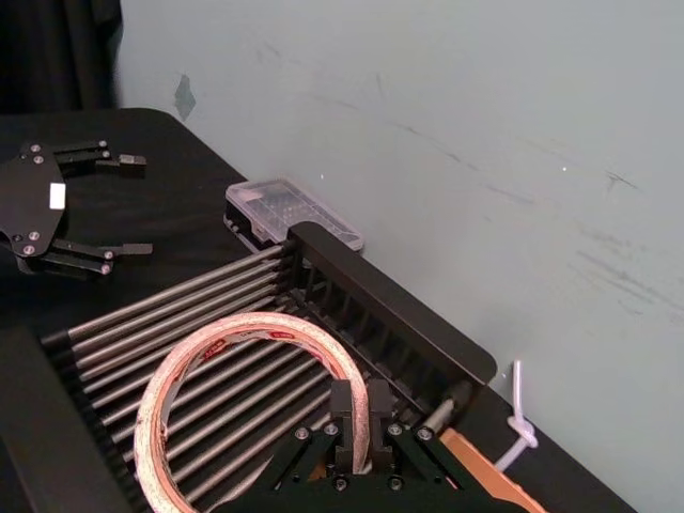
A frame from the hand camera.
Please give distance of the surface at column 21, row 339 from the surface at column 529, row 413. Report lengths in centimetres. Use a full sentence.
The surface at column 529, row 413 lies at a distance from the surface at column 21, row 339 of about 39.7 cm.
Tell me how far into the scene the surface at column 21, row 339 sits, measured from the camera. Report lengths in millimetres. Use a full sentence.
The distance between the lens and the surface at column 21, row 339 is 242 mm.
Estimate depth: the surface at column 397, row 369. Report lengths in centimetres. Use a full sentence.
Measured from the camera, the surface at column 397, row 369 is 35.2 cm away.
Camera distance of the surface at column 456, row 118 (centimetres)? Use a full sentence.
The range from the camera to the surface at column 456, row 118 is 35.5 cm.
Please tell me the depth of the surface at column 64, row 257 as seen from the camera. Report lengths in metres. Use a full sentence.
The z-distance from the camera to the surface at column 64, row 257 is 0.263 m.
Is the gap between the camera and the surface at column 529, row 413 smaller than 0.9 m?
yep
